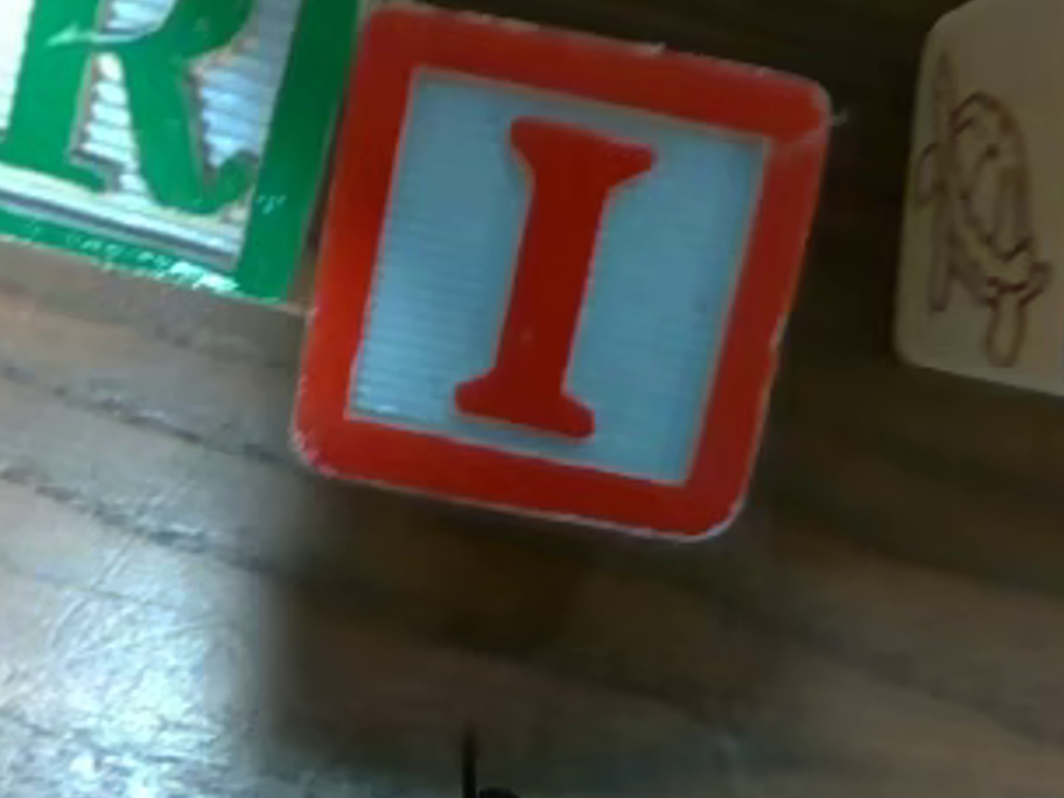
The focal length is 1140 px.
If you pan a magnifier upward starting at the photo's bottom edge, which of the block located at (572, 211) or the cube located at (127, 5) does it pass over first?
The block.
With the photo rotated by two full turns, is the cube located at (127, 5) to the right or left of the block located at (572, 211)?
Left.
Does the cube located at (127, 5) appear somewhere other than right of the photo's centre?
Yes.
